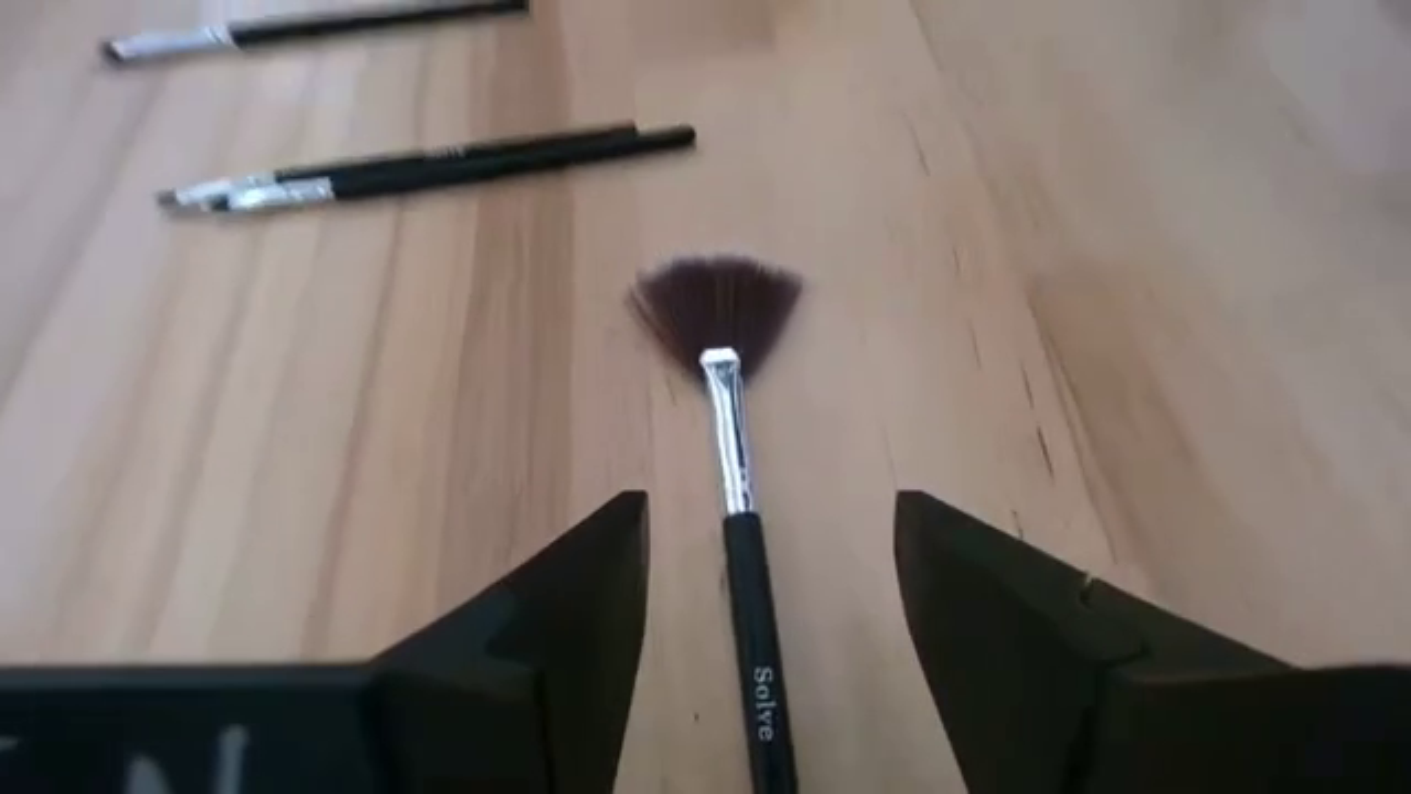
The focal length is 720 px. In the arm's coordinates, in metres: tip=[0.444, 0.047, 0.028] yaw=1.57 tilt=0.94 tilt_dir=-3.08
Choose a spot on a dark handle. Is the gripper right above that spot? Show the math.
Dark handle: pixel (746, 561)
Where the gripper would land: (781, 595)
Offset right in the picture ≈ -0.006 m
Offset up in the picture ≈ 0.007 m
Picture right, in the arm's axes = (cos(yaw), sin(yaw)) = (cos(1.57), sin(1.57)) = (0.001, 1.000)
Picture up, in the arm's axes = (-sin(yaw), cos(yaw)) = (-1.000, 0.001)
Move = offset right × picture right + offset up × picture up = -0.006 × (0.001, 1.000) + 0.007 × (-1.000, 0.001) = (-0.007, -0.006) m
Target = tip + move = (0.444, 0.047) + (-0.007, -0.006) = (0.437, 0.041) m
Distance to move = √((-0.007)² + (-0.006)²) = 0.009 m
Lined up (within 0.02 m)? 0.009 < 0.02, so yes
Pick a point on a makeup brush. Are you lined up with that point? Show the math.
Makeup brush: pixel (713, 305)
Where the gripper would land: (781, 595)
Offset right in the picture ≈ -0.012 m
Offset up in the picture ≈ 0.072 m
Picture right, in the arm's axes = (cos(yaw), sin(yaw)) = (cos(1.57), sin(1.57)) = (0.001, 1.000)
Picture up, in the arm's axes = (-sin(yaw), cos(yaw)) = (-1.000, 0.001)
Move = offset right × picture right + offset up × picture up = -0.012 × (0.001, 1.000) + 0.072 × (-1.000, 0.001) = (-0.072, -0.012) m
Target = tip + move = (0.444, 0.047) + (-0.072, -0.012) = (0.372, 0.035) m
Distance to move = √((-0.072)² + (-0.012)²) = 0.073 m
Lined up (within 0.02 m)? 0.073 ≥ 0.02, so no
